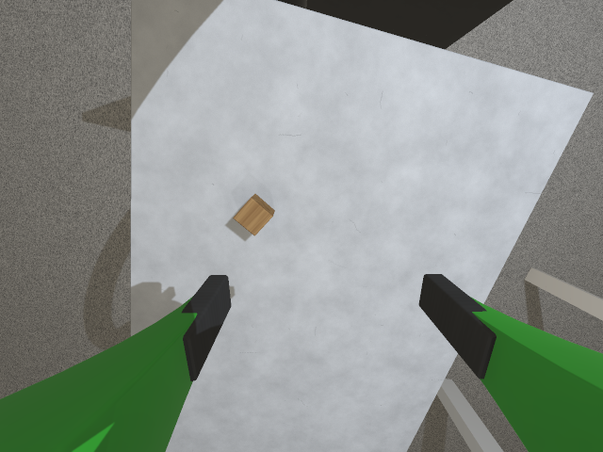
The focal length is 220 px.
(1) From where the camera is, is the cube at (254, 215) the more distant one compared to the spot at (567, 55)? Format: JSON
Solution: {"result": false}
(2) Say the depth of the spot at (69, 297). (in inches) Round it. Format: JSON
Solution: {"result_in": 54}
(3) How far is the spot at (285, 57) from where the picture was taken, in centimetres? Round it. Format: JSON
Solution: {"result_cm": 28}
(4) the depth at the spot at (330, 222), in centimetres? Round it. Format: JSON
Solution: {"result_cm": 35}
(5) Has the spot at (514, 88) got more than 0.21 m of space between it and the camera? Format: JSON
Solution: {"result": true}
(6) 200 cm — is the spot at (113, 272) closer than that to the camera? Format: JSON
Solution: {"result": true}
